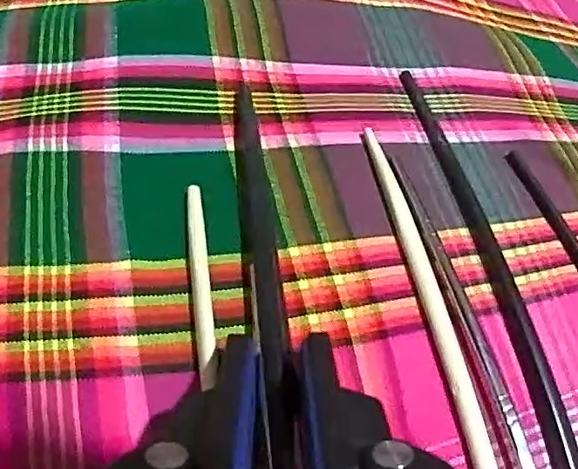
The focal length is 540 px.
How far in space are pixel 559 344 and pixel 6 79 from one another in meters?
0.20

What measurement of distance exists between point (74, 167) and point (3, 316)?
0.159 feet

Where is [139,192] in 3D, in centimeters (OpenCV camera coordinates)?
(-4.1, -1.2, 14.5)

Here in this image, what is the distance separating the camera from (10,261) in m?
0.12

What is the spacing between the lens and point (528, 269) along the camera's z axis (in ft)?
0.54

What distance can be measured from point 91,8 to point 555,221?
0.19 meters

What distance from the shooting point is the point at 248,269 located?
14.1 centimetres

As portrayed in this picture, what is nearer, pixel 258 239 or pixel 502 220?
pixel 258 239

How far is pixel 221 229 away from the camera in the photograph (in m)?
0.15

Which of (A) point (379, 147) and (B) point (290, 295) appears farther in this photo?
(A) point (379, 147)

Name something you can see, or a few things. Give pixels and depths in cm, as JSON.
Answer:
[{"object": "black chopstick", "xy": [256, 207], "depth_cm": 15.2}, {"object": "short cream chopstick", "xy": [200, 268], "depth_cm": 13.8}]

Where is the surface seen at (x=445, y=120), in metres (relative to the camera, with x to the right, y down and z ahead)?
(0.060, -0.043, 0.196)

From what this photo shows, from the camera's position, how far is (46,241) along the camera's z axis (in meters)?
0.13

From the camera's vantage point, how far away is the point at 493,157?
0.628 ft

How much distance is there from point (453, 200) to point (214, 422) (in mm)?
118

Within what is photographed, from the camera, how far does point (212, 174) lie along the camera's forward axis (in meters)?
0.15

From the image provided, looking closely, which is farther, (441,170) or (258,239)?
(441,170)

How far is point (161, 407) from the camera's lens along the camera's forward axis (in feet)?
0.38
